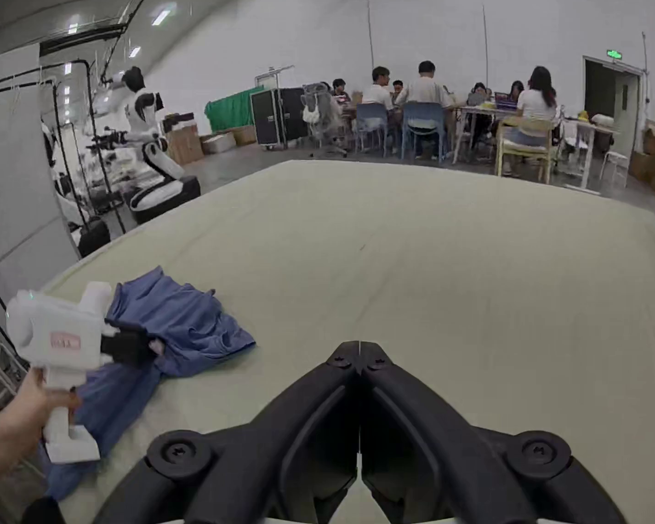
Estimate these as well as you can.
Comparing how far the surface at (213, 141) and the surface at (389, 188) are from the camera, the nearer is the surface at (389, 188).
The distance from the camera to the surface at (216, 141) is 6.39 m.
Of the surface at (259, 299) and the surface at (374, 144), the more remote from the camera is the surface at (374, 144).
